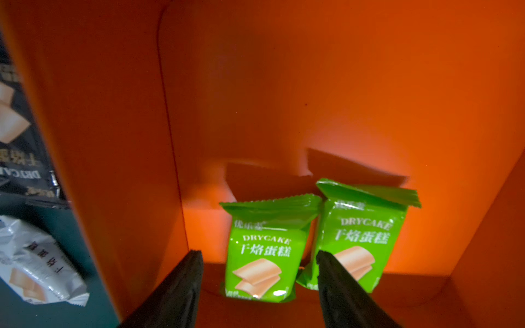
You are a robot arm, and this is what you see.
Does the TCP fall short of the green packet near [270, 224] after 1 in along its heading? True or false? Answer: False.
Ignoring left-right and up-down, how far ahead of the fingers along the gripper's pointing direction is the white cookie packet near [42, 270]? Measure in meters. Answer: 0.018
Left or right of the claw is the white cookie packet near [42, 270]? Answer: left
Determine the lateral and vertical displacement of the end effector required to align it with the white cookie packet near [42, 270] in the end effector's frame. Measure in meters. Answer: 0.149 to the left / 0.031 down
